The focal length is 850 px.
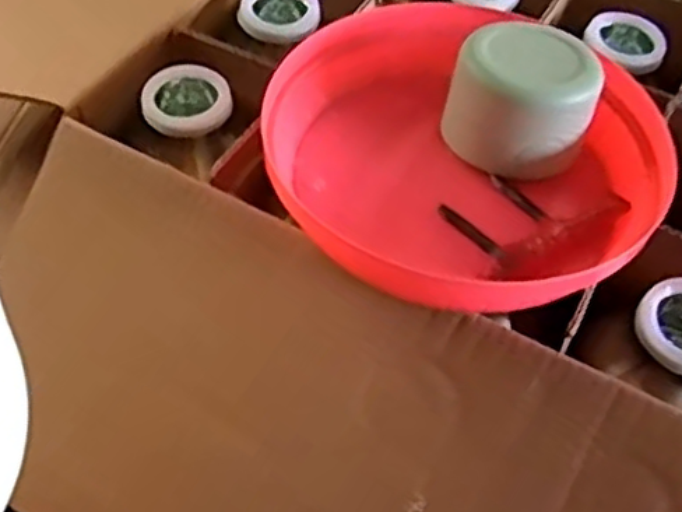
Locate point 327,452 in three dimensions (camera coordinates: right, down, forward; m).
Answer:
(-0.007, 0.110, 0.476)

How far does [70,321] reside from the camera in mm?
510

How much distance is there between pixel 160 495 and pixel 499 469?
197 millimetres

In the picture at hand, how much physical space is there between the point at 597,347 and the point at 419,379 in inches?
4.87

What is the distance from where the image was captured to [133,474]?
49.9 centimetres

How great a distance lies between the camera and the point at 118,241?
51.3cm

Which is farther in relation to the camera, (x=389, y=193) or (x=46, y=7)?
(x=46, y=7)

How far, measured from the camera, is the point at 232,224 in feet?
1.65

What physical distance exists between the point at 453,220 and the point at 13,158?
38.3 centimetres

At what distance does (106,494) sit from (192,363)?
0.09 metres

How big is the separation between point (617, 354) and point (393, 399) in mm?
141

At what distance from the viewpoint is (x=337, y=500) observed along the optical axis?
471 millimetres

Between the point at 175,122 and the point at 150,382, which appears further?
the point at 175,122

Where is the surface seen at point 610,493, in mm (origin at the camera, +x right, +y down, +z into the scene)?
(136, 120, 434)

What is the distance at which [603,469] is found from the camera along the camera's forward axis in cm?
43.6

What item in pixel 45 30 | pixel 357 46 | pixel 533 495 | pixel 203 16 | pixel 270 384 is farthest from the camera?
pixel 45 30

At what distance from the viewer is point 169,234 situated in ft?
1.67

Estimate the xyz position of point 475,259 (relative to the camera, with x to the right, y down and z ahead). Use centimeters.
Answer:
(7.5, 0.2, 47.5)

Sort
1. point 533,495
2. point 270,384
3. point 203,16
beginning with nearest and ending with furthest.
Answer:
point 533,495 < point 270,384 < point 203,16

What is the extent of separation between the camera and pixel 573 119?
1.614 feet

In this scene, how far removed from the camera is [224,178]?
1.737ft

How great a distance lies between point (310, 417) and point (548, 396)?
0.13m

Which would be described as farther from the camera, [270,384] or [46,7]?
[46,7]
